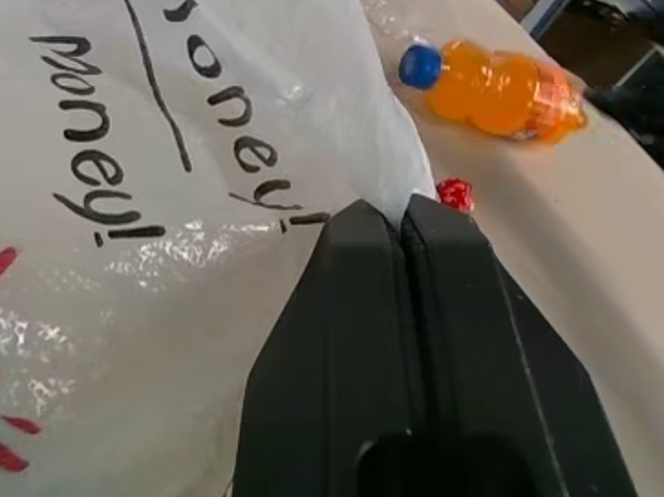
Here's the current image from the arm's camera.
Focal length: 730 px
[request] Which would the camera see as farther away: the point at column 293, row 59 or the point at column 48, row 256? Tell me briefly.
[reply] Farther: the point at column 293, row 59
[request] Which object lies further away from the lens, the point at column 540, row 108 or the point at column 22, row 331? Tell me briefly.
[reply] I think the point at column 540, row 108.
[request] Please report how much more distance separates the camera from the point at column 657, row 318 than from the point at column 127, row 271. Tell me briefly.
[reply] It's 0.362m farther away.
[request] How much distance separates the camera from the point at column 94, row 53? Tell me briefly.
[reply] 0.119m.
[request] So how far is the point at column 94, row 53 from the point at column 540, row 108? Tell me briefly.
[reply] Roughly 0.387m in a straight line.
